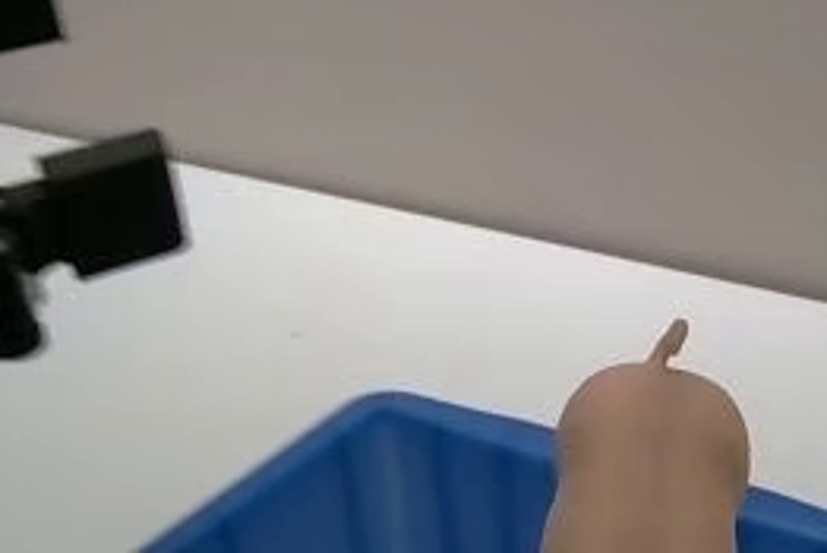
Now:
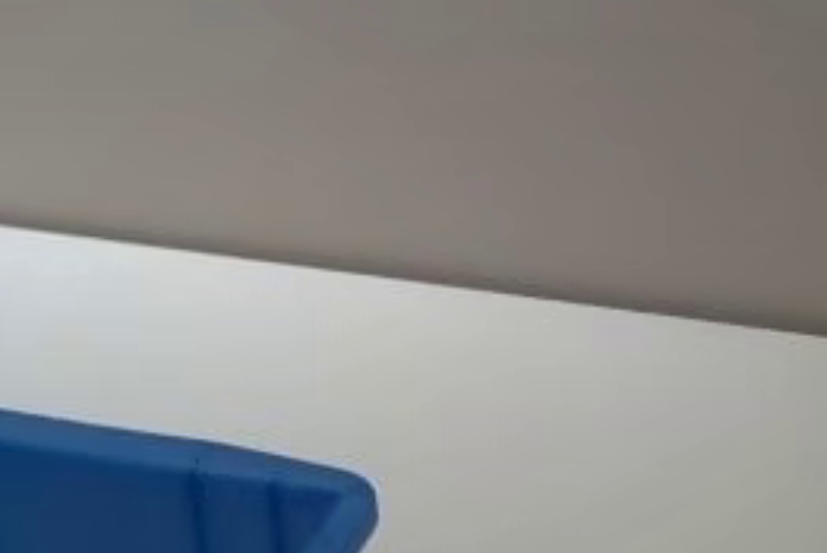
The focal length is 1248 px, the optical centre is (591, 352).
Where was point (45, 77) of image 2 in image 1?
[568, 93]
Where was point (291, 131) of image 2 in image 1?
[807, 155]
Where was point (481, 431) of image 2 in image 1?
out of view
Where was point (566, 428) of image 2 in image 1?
out of view
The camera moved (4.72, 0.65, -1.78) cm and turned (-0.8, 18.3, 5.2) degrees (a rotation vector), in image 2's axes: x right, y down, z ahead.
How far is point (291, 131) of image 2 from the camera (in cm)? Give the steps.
Same point in image 1: (807, 155)
Lens distortion: small
Corrected for the turn = (807, 155) rotated by (0.8, -18.3, -5.2) degrees = (386, 137)
Disparity in x = 386 - 291 = 95 px
Pixels from centre = 386 - 591 = -205 px
Depth = (focal length × move right - pixels from centre × move ahead) / disparity = (1248 × 4.72 - (-205) × (-1.78)) / 95 = (5890.56 - 364.9) / 95 = 5525.66 / 95 = 58.2 cm
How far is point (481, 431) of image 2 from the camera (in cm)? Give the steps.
Same point in image 1: out of view, so can't triangulate
Depth ≈ 48.2 cm
